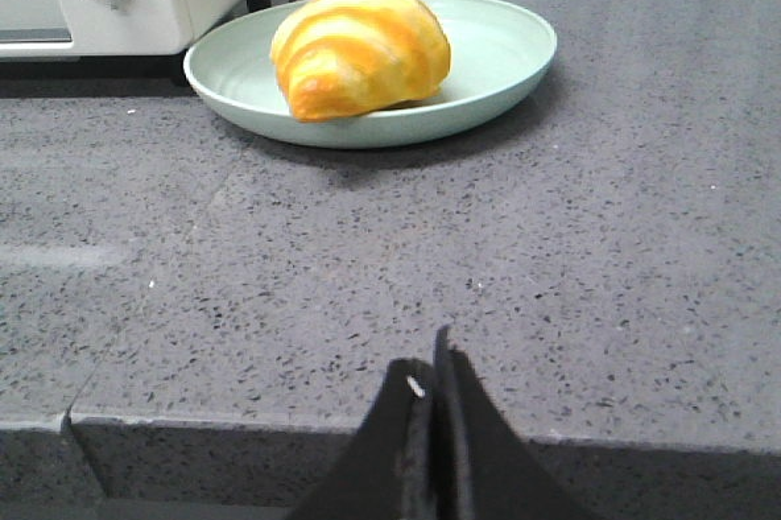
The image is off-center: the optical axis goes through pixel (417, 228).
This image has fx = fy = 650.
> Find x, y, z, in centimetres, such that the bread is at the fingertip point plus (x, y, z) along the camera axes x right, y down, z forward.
(-2.5, -10.5, 14.8)
